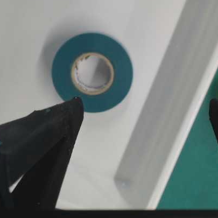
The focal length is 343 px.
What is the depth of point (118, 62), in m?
0.30
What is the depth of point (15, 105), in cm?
31.6
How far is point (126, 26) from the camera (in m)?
0.31
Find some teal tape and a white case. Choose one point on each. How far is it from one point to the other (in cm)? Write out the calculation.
Teal tape: at (119, 76), depth ≈ 29.8 cm
White case: at (190, 100), depth ≈ 29.2 cm
Gap across the image ≈ 6.5 cm
Depth gap = 29.8 − 29.2 = 0.6 cm
Straight-line distance = √(gap across the image² + depth gap²) = √(6.5² + 0.6²) = 6.5 cm
